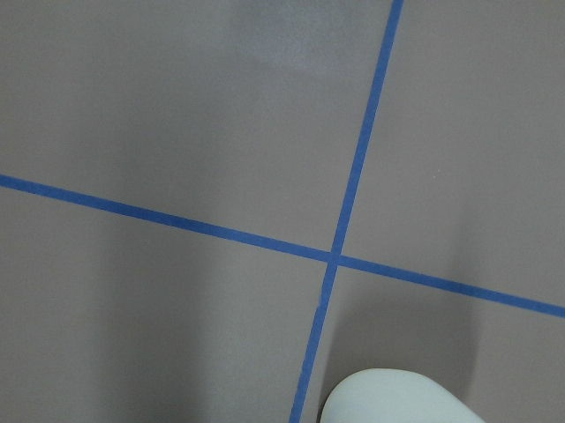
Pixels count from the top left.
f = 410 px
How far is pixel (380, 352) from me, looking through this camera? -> Around 38.7 cm.
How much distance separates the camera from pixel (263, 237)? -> Around 37.5 cm.
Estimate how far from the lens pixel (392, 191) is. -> Around 38.4 cm.
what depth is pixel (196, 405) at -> Around 37.4 cm.
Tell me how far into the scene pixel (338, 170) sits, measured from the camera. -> Around 37.9 cm.
